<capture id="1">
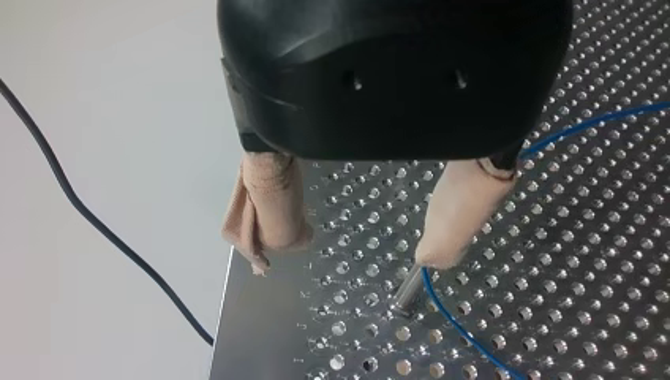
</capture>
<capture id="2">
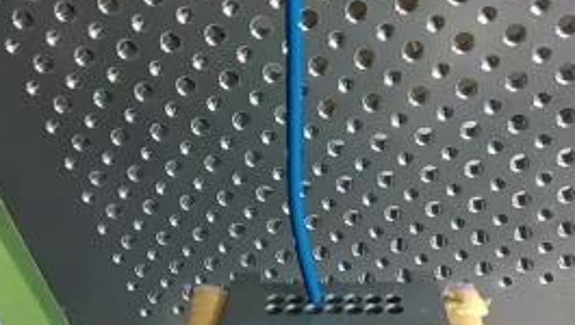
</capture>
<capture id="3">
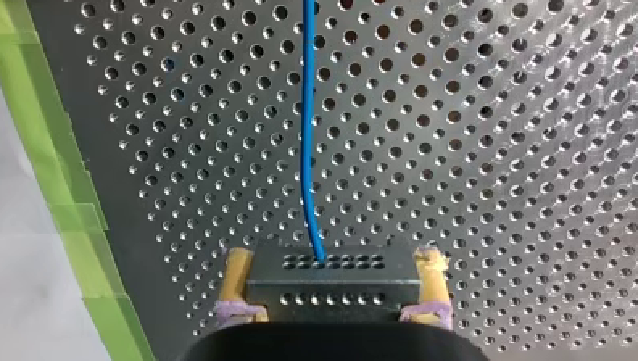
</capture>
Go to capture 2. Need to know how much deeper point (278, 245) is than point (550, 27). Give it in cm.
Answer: 7.6 cm
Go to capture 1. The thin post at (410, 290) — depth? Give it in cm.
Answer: 27.5 cm
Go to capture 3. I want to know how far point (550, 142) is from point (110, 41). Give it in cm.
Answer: 29.1 cm
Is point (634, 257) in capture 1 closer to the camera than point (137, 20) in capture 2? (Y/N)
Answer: N
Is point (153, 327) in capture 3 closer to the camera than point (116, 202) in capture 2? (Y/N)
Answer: N
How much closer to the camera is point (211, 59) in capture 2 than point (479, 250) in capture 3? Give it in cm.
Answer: 7.8 cm
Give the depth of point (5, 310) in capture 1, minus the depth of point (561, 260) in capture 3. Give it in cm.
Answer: -6.9 cm
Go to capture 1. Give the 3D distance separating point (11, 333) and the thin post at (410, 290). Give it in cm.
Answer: 23.8 cm
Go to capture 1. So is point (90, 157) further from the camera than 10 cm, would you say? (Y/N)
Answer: Y
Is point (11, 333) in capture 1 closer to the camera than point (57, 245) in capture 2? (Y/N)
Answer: Y
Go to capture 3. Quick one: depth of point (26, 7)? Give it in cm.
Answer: 31.2 cm
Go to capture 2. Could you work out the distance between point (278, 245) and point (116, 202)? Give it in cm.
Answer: 8.4 cm
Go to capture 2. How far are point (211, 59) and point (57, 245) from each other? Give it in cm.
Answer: 14.4 cm
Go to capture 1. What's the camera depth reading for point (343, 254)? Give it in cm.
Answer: 32.1 cm
